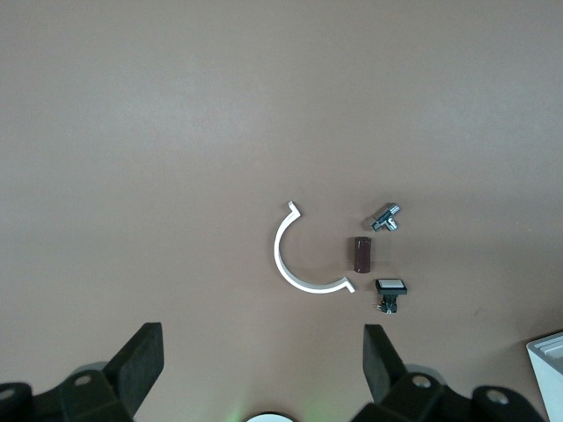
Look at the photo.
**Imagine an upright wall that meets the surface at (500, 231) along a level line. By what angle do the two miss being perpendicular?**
0 deg

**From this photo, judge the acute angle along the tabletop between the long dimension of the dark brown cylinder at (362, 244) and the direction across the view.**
89 deg

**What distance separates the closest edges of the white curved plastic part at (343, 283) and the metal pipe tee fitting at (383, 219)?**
0.09 metres

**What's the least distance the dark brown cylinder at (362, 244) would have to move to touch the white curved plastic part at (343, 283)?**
0.02 metres

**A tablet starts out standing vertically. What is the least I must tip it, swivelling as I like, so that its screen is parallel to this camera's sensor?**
79 deg

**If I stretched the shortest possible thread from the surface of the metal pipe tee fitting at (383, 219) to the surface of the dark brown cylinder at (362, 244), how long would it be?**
0.02 metres

